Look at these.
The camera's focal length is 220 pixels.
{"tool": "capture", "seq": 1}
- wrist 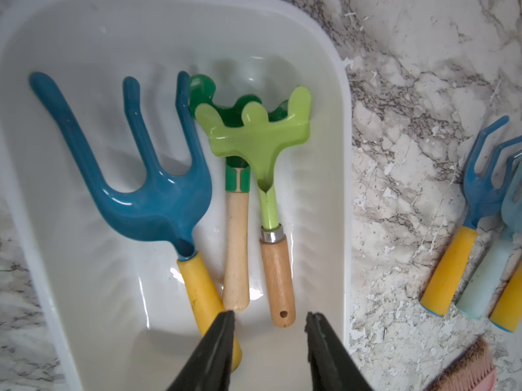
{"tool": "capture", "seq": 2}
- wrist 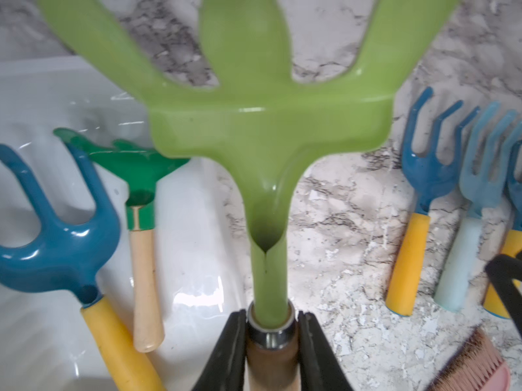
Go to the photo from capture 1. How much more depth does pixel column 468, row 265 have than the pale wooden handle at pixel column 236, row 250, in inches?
4.4 in
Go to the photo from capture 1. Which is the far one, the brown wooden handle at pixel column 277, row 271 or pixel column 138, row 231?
the brown wooden handle at pixel column 277, row 271
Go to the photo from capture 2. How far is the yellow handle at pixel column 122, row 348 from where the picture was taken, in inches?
6.7 in
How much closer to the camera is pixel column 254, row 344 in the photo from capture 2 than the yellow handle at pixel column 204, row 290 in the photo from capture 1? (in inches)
3.3 in
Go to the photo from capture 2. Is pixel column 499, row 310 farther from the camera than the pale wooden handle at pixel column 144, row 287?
yes
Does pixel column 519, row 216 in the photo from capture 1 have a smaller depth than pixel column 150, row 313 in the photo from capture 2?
no
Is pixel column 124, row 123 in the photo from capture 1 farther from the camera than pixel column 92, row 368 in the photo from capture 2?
no
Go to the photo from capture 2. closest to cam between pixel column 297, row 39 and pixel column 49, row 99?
pixel column 49, row 99
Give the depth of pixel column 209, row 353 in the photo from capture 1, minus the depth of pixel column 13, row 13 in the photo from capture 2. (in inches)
-3.4 in
